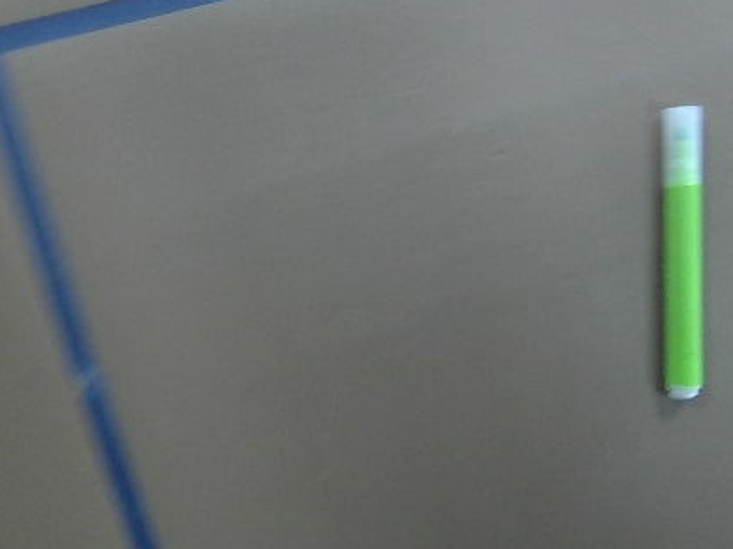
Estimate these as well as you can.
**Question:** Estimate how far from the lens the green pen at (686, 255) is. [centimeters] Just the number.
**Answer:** 37.3

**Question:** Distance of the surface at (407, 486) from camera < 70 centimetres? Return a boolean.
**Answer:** True

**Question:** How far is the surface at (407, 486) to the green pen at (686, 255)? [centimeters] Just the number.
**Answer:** 16.6

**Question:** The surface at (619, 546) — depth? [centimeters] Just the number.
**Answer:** 37.9

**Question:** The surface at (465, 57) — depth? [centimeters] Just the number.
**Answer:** 36.1

